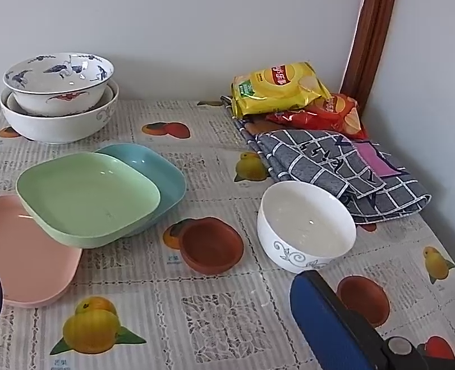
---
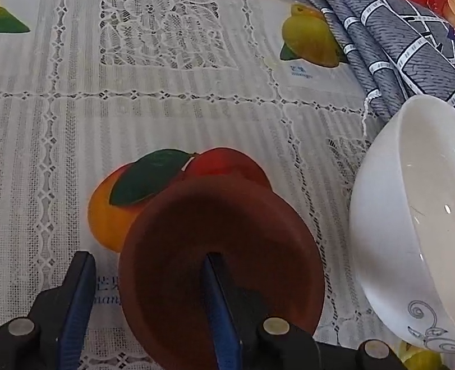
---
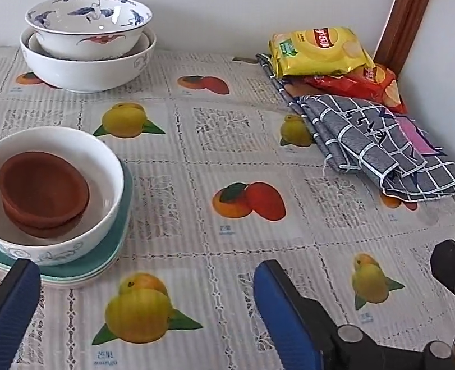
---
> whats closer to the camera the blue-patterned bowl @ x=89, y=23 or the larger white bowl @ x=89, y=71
the larger white bowl
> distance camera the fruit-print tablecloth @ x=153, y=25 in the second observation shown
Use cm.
approximately 19.1cm
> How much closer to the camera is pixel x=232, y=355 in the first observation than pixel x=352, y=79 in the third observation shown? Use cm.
28.8cm
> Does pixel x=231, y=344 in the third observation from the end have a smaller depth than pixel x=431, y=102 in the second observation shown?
nope
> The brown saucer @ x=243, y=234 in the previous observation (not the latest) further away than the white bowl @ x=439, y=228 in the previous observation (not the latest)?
nope
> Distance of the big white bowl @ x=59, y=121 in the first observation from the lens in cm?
approximately 42.8cm
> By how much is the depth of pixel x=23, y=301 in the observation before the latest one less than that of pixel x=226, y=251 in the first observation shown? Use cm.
27.2cm
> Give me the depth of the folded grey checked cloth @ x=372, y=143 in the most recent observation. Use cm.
approximately 42.5cm
